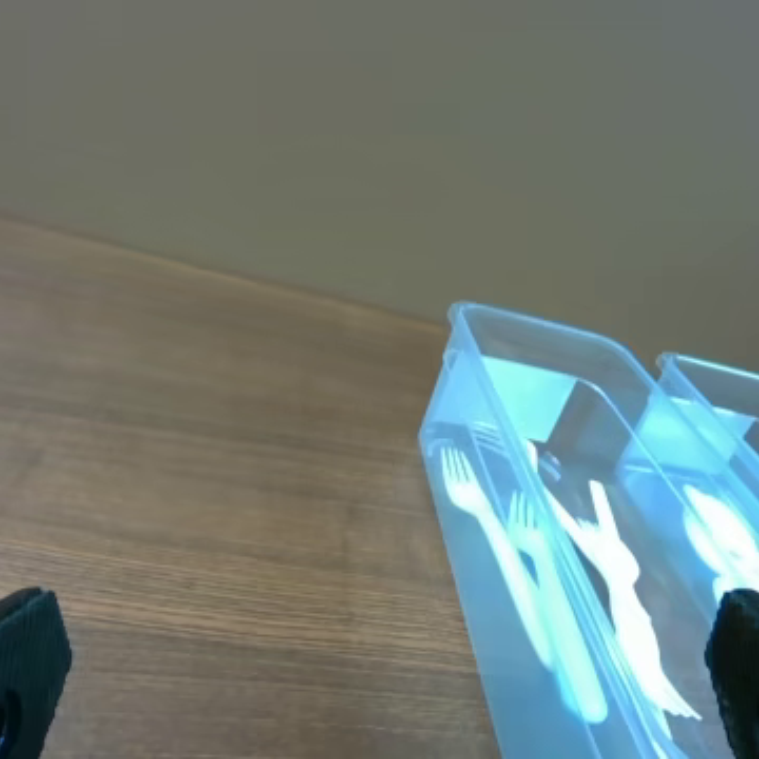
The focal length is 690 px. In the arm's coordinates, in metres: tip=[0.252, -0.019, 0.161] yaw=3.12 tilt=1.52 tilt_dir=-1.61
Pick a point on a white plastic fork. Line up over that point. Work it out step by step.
White plastic fork: at (464, 492)
Going straight down, the gripper lands: below the picture
Gap right in the picture ≈ 0.087 m
Gap up in the picture ≈ 0.235 m
Picture right, in the arm's axes = (cos(yaw), sin(yaw)) = (cos(3.12), sin(3.12)) = (-1.000, 0.022)
Picture up, in the arm's axes = (-sin(yaw), cos(yaw)) = (-0.022, -1.000)
Move = gap right × picture right + gap up × picture up = 0.087 × (-1.000, 0.022) + 0.235 × (-0.022, -1.000) = (-0.092, -0.233) m
Goal = tip + move = (0.252, -0.019) + (-0.092, -0.233) = (0.160, -0.252) m
Distance to move = √((-0.092)² + (-0.233)²) = 0.251 m
Lined up to begin with (within 0.02 m)? 0.251 ≥ 0.02, so no
